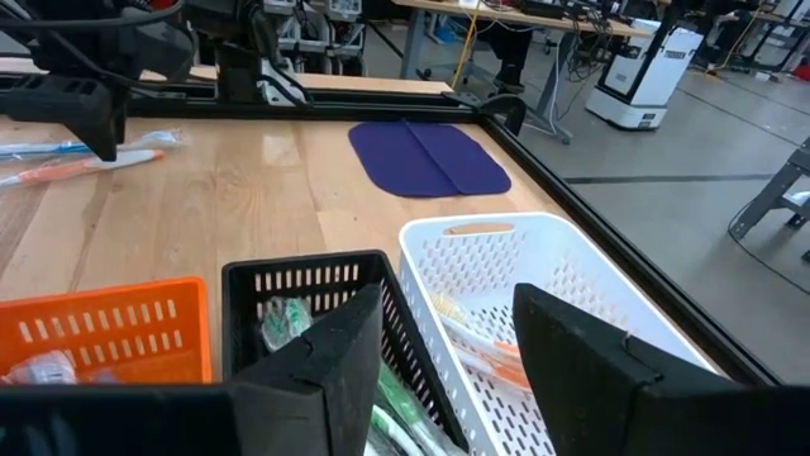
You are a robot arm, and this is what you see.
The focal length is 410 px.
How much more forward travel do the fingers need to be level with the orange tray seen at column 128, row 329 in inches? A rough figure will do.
4 inches
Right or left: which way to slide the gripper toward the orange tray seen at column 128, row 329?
left
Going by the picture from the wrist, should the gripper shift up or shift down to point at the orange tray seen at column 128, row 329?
down
